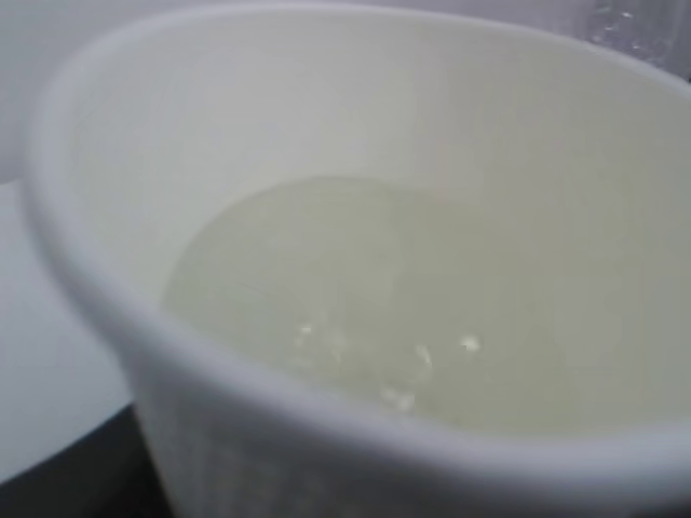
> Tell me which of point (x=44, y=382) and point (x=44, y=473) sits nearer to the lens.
Point (x=44, y=473)
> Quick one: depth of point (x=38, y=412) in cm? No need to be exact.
About 20 centimeters
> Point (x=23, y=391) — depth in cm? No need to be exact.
About 21 centimeters
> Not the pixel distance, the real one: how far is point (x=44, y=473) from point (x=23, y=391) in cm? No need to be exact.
About 16 centimeters
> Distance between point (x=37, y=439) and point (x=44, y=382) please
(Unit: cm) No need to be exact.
About 3 centimeters
